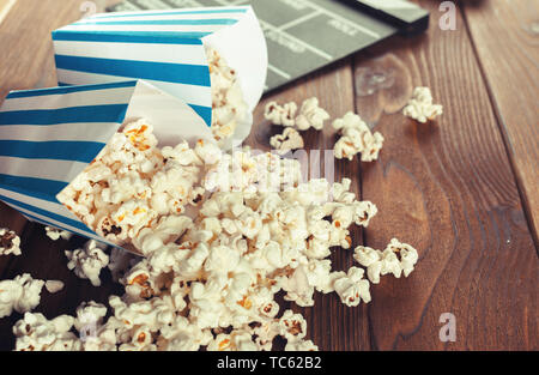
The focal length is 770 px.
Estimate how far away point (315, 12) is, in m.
0.74
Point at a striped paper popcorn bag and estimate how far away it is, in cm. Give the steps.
Location: (175, 59)
Edge pixels: (53, 35), (264, 76)
Size in the image = sqrt((264 - 53)^2 + (76 - 35)^2) = 215 px
Actual size: about 16.0 cm
Distance = focal length * actual size / size in the image = 770 * 16.0 / 215 = 57.3 cm
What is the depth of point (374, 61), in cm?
69.3
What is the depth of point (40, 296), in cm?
51.7
